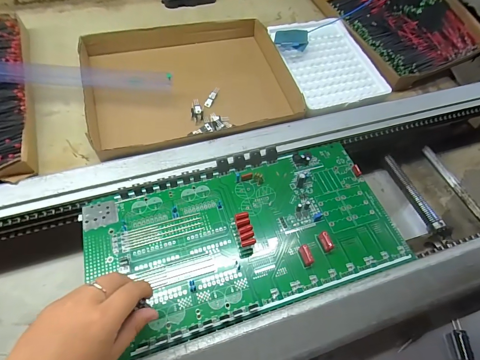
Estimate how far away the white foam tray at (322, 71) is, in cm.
50.7
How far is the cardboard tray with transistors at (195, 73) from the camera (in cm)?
45.5
